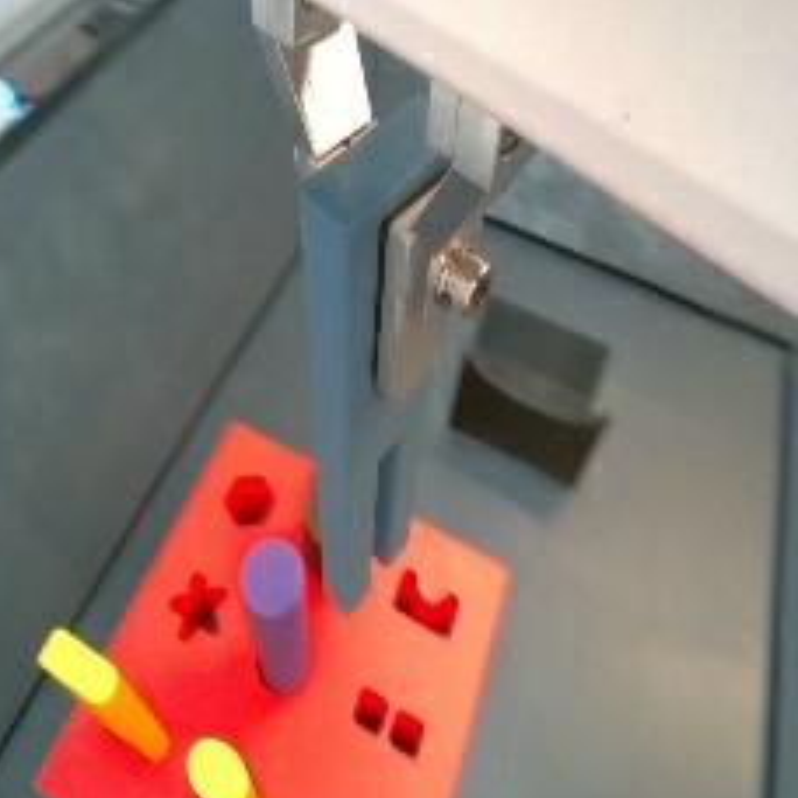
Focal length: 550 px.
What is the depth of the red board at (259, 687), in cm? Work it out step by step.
Real span ~ 22.8 cm
Edge pixels: (128, 617), (452, 790)
Span in the image = sqrt((452 - 128)**2 + (790 - 617)**2) = 367 px
Distance from the camera = focal length * real span / span in the image = 550 * 22.8 / 367 = 34.2 cm
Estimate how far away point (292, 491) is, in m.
0.42
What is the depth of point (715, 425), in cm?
51.2
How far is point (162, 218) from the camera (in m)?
0.49
